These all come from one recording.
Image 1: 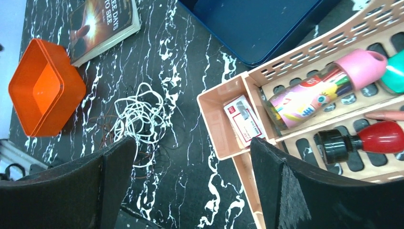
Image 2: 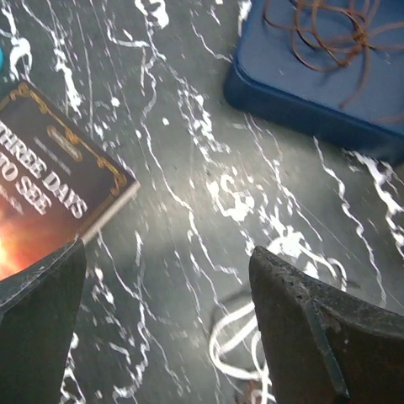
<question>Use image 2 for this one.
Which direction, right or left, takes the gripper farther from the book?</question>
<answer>right</answer>
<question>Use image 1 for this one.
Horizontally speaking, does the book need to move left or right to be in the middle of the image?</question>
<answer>right</answer>
